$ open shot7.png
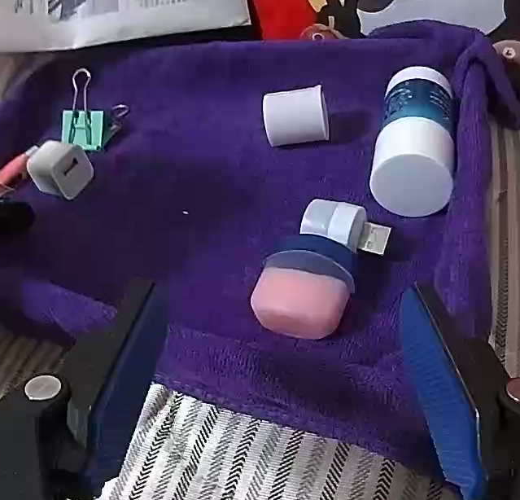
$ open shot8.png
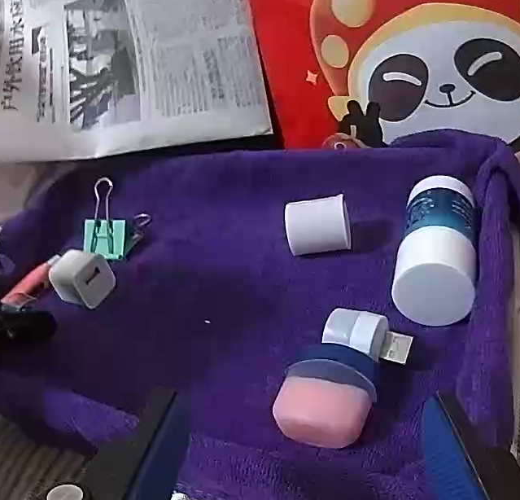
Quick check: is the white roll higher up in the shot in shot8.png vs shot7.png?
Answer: no
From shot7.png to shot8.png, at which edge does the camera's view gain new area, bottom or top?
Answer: top
